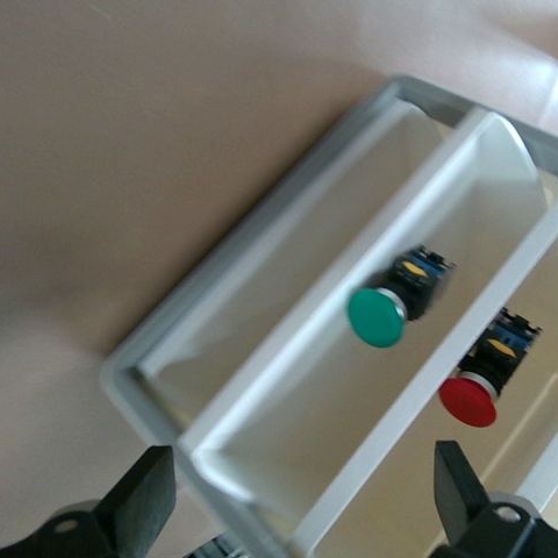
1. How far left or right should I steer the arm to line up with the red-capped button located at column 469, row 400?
Right 8.9 centimetres.
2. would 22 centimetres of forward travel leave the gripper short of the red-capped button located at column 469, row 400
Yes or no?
No.
